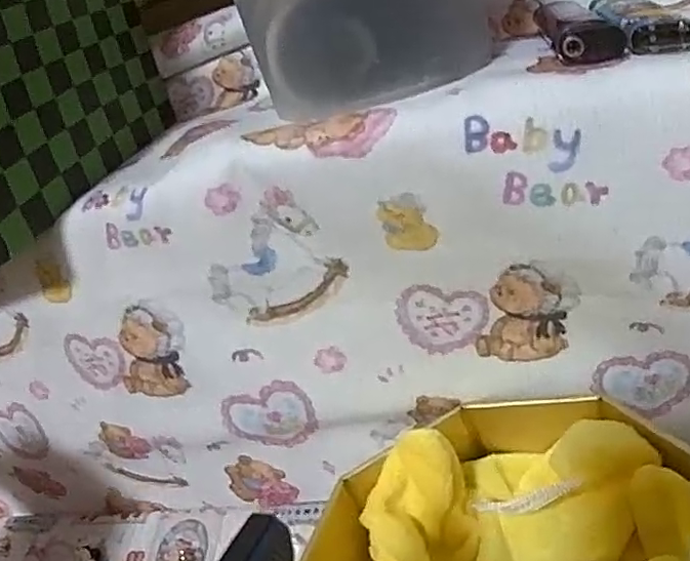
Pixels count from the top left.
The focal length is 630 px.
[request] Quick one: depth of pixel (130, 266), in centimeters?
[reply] approx. 20.6 centimeters
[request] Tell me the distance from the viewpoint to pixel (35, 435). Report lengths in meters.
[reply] approx. 0.257 meters
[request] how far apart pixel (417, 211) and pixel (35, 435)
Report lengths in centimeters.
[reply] approx. 20.3 centimeters
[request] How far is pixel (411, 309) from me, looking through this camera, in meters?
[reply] approx. 0.195 meters
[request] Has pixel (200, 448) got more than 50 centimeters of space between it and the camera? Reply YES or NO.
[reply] NO
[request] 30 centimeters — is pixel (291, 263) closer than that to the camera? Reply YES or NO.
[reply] YES
